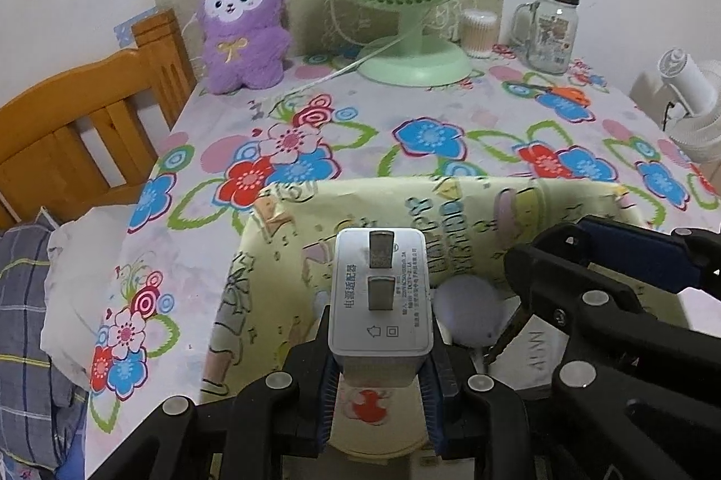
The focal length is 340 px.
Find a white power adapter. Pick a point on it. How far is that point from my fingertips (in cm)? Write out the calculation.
Where the fingertips would meet: pixel (373, 317), depth ≈ 13.1 cm
White power adapter: pixel (382, 315), depth ≈ 8.6 cm
Ahead = object depth - fingertip depth = 8.6 - 13.1 = -4.5 cm
Right of the fingertips ≈ 0.2 cm
Down from the fingertips ≈ -1.2 cm
Total distance = √(ahead² + right² + down²) = √((-4.5)² + 0.2² + (-1.2)²) = 4.7 cm
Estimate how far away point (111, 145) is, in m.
0.519
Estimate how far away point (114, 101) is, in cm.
45.5
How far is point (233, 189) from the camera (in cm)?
30.7
